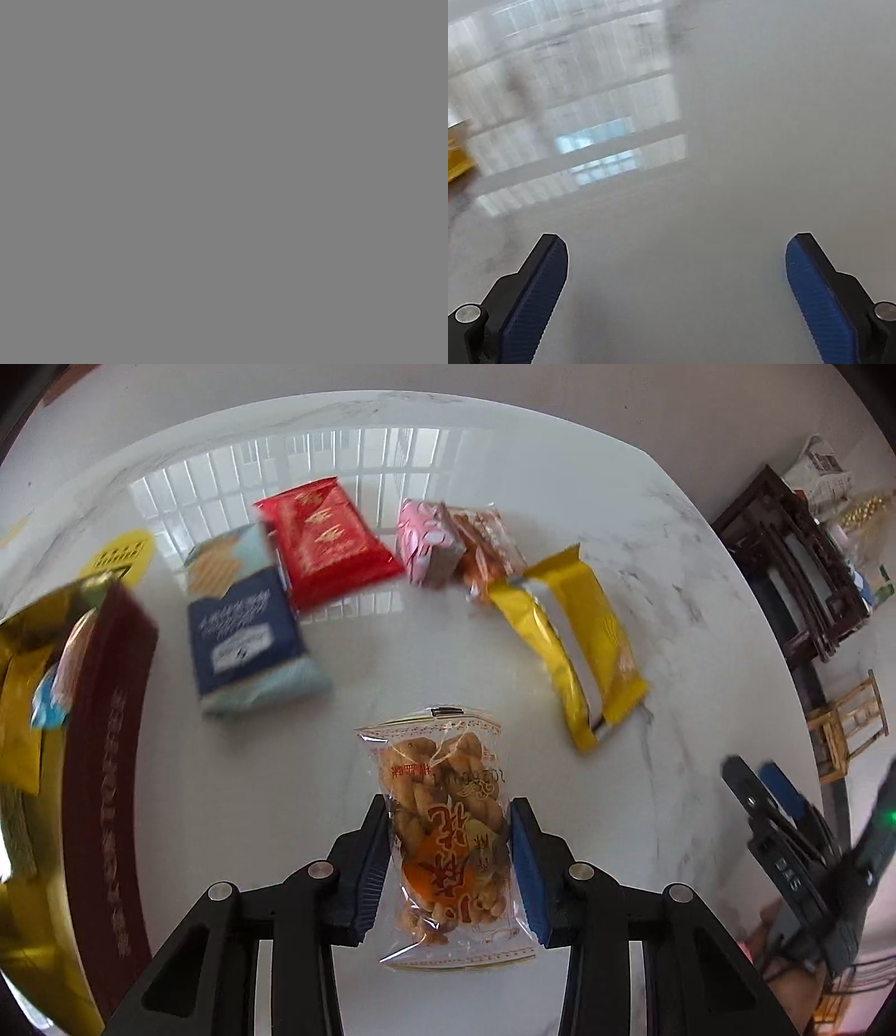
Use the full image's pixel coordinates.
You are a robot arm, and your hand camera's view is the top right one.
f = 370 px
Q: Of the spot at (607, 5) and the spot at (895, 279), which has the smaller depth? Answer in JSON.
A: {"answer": "spot at (895, 279)"}
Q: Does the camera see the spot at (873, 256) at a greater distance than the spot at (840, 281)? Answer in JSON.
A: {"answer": true}
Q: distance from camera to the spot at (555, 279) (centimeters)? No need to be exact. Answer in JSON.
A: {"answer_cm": 11}
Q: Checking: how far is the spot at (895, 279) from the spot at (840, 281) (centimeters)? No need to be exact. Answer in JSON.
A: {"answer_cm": 5}
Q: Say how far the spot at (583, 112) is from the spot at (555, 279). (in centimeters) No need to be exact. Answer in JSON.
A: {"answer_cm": 10}
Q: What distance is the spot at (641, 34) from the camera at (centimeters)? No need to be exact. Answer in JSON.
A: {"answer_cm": 22}
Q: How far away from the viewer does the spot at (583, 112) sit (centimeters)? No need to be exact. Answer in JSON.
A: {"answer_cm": 18}
